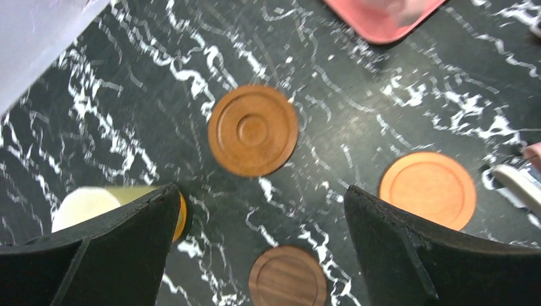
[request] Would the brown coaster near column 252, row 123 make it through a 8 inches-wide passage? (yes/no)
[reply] yes
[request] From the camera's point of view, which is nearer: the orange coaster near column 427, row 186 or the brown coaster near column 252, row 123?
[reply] the orange coaster
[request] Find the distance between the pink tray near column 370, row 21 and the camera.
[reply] 12.1 inches
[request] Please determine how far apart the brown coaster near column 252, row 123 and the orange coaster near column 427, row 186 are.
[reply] 7.9 inches
